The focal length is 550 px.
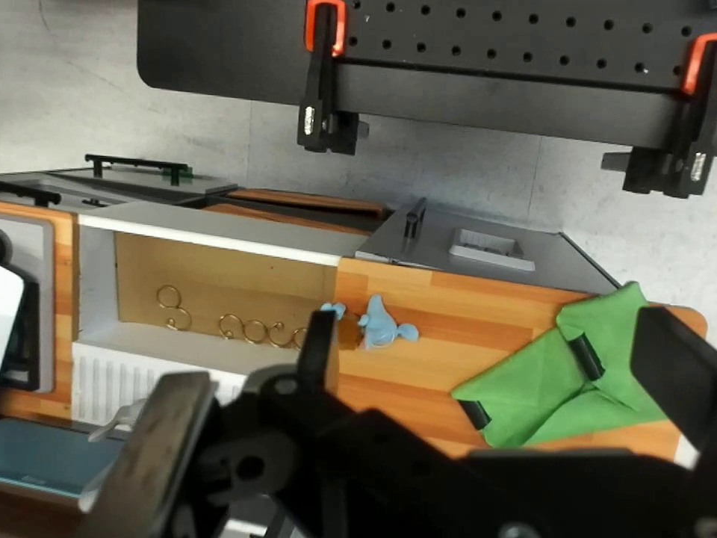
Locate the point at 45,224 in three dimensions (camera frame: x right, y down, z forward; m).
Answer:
(-0.383, -0.055, 0.705)

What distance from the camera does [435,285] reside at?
2.017ft

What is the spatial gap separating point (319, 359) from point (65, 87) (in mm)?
1437

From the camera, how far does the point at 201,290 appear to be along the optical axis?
791mm

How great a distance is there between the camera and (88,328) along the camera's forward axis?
76.7 cm

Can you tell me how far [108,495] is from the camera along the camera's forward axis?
8.6 centimetres

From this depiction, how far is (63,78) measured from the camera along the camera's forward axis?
1.318 m

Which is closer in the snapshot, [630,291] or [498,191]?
[630,291]

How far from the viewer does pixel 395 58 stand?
16.72 inches

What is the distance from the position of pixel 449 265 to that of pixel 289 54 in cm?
31.1

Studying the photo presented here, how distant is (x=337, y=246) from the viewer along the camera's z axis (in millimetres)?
730

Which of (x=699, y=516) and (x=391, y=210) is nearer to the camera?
(x=699, y=516)

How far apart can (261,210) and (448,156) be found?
1.356ft

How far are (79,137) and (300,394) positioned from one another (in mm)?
1433

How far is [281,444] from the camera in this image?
0.109m

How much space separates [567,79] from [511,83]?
4.1 centimetres

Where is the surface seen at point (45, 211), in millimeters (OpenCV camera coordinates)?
(-388, -71, 715)

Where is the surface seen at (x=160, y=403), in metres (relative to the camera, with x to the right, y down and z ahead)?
(-0.038, 0.026, 0.108)

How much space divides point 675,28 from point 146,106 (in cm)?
118.2

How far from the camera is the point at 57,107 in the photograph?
1338 millimetres

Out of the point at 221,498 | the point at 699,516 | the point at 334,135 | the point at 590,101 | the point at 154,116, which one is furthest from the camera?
the point at 154,116

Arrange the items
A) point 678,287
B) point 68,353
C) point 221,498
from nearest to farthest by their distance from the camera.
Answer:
1. point 221,498
2. point 68,353
3. point 678,287

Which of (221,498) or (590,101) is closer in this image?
(221,498)
